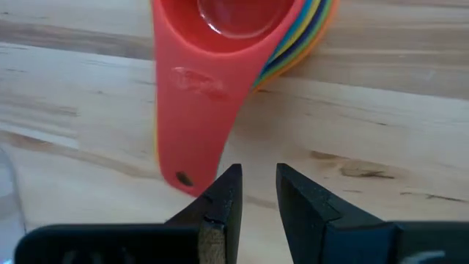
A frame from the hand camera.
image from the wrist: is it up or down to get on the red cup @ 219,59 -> Up.
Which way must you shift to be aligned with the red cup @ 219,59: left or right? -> Left.
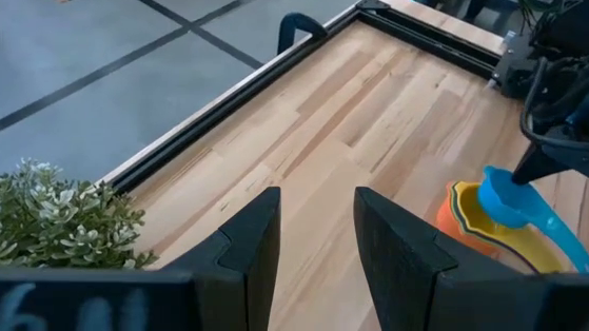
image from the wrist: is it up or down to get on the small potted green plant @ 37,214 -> Down.
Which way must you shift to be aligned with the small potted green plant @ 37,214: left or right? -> Left.
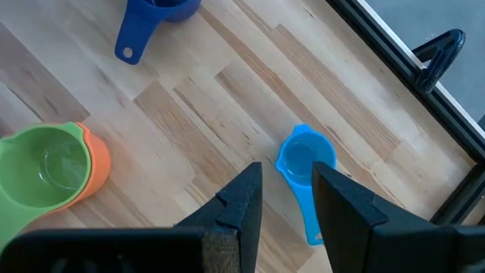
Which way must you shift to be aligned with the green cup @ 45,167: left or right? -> Left.
